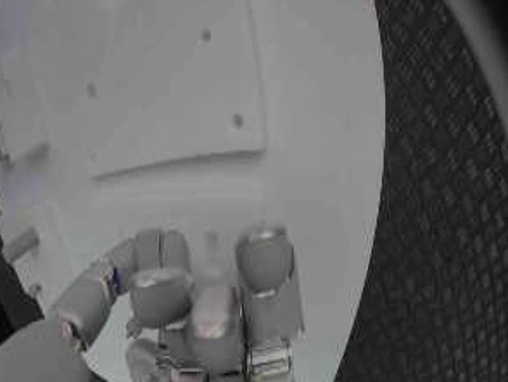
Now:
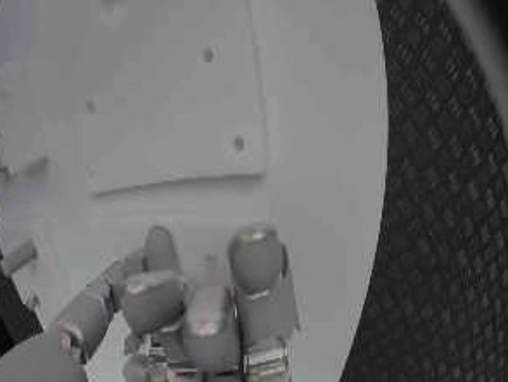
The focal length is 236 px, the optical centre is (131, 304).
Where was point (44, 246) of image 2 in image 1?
[45, 232]
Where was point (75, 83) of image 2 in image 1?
[75, 68]
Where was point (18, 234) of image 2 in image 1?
[19, 221]
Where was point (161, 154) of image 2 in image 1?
[161, 135]
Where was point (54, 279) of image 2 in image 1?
[56, 264]
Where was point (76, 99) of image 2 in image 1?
[77, 83]
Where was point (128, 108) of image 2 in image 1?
[128, 90]
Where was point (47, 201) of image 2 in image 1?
[48, 187]
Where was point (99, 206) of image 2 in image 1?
[100, 189]
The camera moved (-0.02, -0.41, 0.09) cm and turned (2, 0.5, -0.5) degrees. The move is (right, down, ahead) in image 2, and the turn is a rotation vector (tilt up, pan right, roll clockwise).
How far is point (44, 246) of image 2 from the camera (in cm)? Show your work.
Same point in image 1: (45, 232)
Lens distortion: too large to triangulate
Depth ≈ 21.2 cm
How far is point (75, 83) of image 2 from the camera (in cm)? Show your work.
Same point in image 1: (75, 68)
Lens distortion: too large to triangulate
Depth ≈ 11.4 cm
